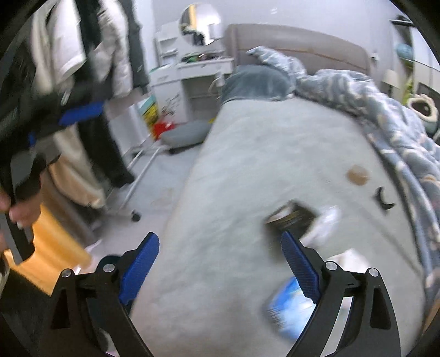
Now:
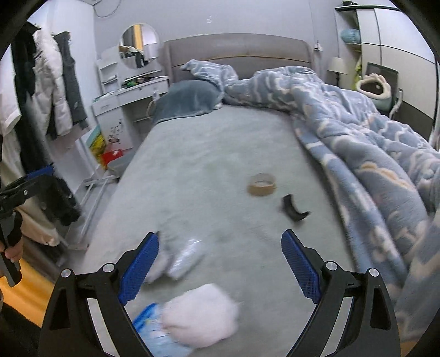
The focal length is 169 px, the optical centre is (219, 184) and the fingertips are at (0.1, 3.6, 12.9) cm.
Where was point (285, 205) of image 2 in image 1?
[377, 195]
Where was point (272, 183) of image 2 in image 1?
[365, 175]
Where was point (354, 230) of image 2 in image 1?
[419, 224]
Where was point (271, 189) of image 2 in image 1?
[364, 180]
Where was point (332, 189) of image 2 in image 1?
[403, 190]
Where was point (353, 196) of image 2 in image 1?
[419, 198]
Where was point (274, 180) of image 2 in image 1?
[366, 173]
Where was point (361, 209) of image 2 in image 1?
[425, 209]
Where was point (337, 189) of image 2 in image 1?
[408, 191]
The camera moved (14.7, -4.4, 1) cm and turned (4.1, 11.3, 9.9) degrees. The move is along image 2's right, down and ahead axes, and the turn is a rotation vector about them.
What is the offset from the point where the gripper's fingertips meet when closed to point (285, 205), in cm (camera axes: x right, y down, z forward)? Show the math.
Same point in image 1: (377, 195)
Lens distortion: too large to triangulate
Depth ≈ 26.1 cm
Right of the camera ≈ 10.7 cm
Down from the camera ≈ 3.4 cm
Offset = (right, down, depth) - fingertips = (10.7, 3.4, 26.1) - (0.1, 3.6, 12.9) = (10.6, -0.2, 13.2) cm
If I closed now, would that point be between the fingertips? no
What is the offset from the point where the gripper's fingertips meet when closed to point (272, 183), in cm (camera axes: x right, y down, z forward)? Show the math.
Same point in image 1: (365, 175)
Lens distortion: too large to triangulate
Depth ≈ 29.7 cm
Right of the camera ≈ 9.6 cm
Down from the camera ≈ -0.3 cm
Offset = (right, down, depth) - fingertips = (9.6, -0.3, 29.7) - (0.1, 3.6, 12.9) = (9.5, -3.9, 16.8) cm
If I closed now, would that point be between the fingertips? no
